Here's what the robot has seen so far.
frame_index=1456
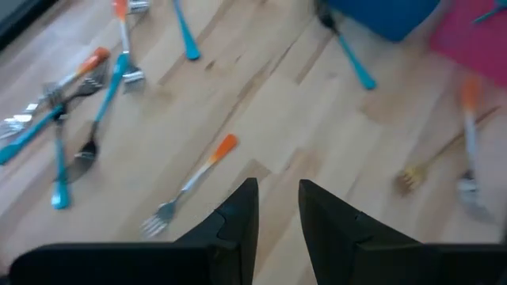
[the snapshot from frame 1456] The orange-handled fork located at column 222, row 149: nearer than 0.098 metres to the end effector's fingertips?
No
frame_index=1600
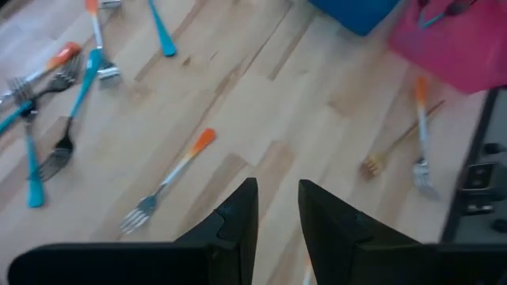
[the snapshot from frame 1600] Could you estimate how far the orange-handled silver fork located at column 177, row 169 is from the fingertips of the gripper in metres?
Around 0.264 metres, I'd say.
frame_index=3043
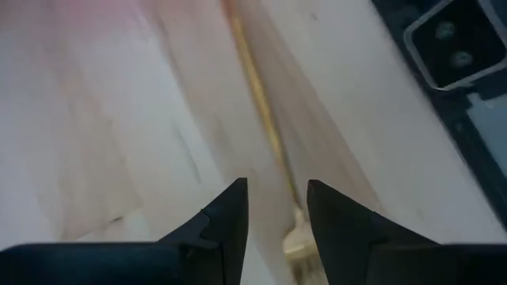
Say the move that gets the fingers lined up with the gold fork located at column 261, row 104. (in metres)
0.007 metres to the left and 0.026 metres up.
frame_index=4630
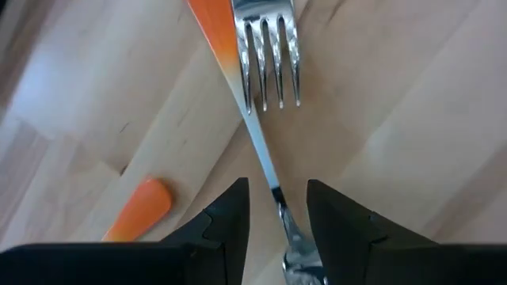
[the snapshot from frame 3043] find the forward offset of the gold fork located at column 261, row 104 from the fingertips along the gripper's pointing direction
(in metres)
Approx. 0.056 metres.
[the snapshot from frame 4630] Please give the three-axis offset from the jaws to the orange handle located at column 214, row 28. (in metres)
It's 0.028 metres to the left, 0.065 metres up and 0.028 metres forward.
